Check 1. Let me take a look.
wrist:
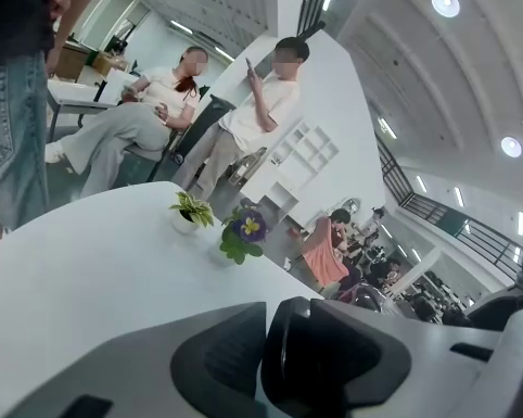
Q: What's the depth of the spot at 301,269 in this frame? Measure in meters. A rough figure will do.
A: About 2.3 metres.
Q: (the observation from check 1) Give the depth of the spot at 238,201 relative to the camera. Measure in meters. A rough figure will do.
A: Approximately 2.8 metres.
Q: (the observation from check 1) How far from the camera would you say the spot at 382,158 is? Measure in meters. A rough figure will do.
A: Somewhere near 4.8 metres.
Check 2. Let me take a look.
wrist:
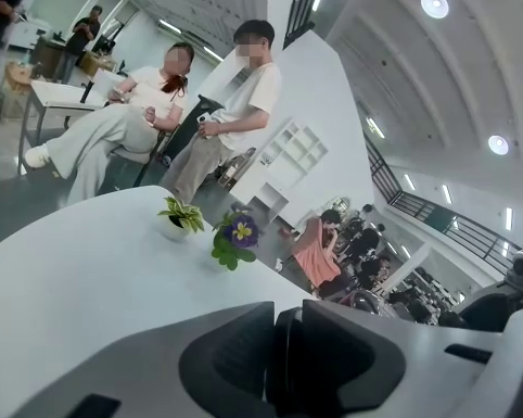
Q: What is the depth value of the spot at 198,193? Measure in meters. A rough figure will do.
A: Approximately 2.3 metres.
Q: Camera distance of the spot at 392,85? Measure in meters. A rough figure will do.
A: Depth: 3.9 metres.
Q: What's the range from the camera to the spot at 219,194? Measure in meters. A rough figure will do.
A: That's 2.7 metres.
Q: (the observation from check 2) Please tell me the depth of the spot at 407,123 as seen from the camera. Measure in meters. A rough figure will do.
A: That's 4.6 metres.
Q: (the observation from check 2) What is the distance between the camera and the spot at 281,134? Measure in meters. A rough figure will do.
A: The camera is 3.1 metres from the spot at 281,134.
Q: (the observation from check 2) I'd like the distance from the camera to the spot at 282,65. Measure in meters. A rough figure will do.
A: That's 2.8 metres.
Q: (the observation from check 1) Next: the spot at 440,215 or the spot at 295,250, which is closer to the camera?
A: The spot at 295,250 is nearer.
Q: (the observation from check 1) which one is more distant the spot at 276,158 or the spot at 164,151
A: It's the spot at 276,158.
